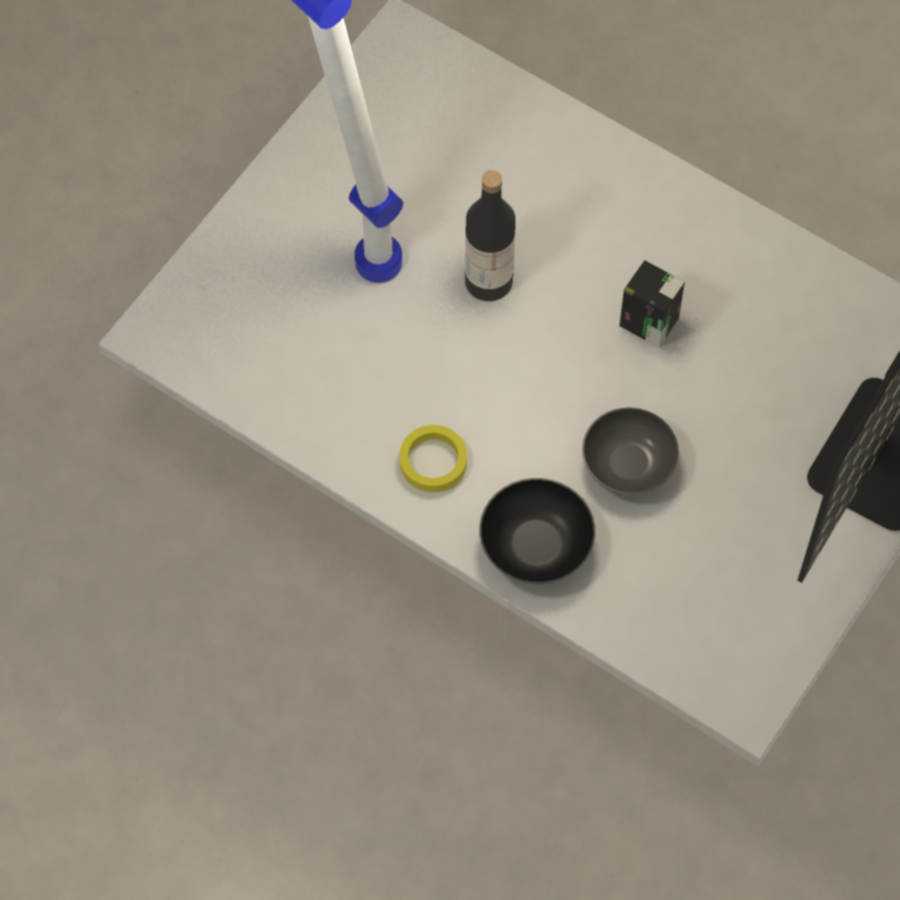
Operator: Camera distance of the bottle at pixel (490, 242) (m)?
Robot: 3.96 m.
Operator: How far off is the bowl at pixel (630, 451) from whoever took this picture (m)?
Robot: 4.00 m.
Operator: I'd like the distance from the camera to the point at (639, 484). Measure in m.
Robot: 3.98 m.
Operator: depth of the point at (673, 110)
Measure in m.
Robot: 5.05 m.
